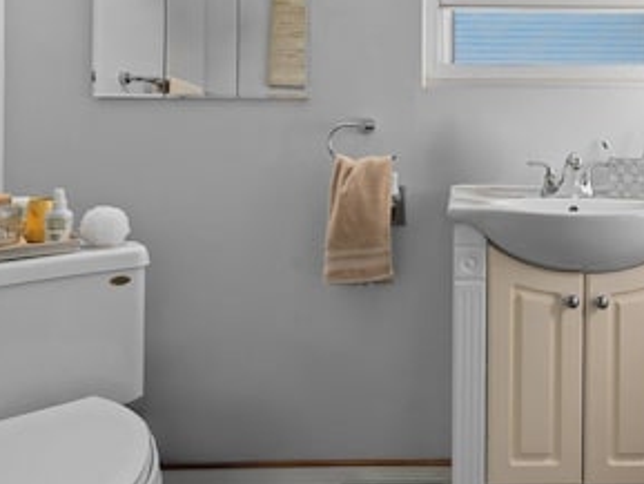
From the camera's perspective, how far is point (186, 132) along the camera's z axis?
2134mm

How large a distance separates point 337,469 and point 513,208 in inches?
41.7

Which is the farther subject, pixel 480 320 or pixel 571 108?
pixel 571 108

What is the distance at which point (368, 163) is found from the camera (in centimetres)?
186

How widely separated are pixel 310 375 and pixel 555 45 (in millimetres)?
1275

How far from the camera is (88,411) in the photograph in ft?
5.41

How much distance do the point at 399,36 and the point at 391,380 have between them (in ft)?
3.43

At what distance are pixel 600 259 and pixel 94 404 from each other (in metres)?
1.18

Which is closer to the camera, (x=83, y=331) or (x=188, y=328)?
(x=83, y=331)

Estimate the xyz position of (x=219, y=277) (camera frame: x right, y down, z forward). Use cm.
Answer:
(-29, 10, 218)

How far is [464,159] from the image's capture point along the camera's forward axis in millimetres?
1989

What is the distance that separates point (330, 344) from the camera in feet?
7.03

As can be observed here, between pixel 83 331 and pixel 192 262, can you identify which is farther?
pixel 192 262

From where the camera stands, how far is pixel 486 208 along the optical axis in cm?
155

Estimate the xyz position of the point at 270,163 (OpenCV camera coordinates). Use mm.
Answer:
(-142, -243, 2100)

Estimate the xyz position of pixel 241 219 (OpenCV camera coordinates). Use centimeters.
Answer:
(-23, -8, 214)

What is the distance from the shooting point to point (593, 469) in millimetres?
1596

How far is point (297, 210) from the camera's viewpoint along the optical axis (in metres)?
2.10

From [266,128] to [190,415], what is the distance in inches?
35.4

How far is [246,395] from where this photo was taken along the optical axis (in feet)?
7.25

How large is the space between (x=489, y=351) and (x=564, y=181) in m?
0.61
